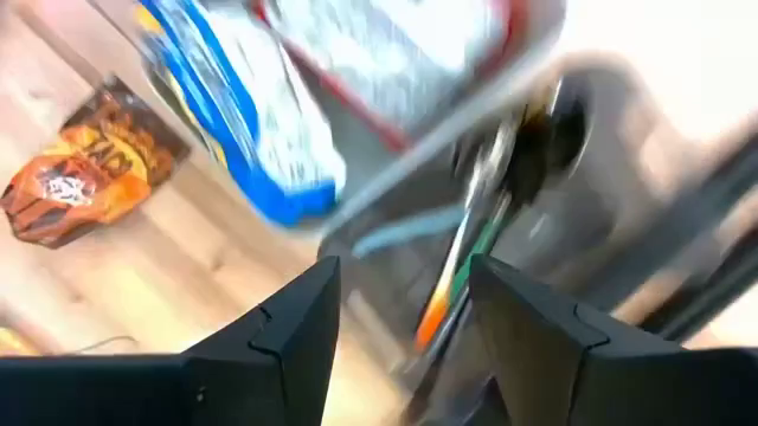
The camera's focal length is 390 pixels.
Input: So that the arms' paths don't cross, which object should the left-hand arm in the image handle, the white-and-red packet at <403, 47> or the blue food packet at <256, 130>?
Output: the blue food packet
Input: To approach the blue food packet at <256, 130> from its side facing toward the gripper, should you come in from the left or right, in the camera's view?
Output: right
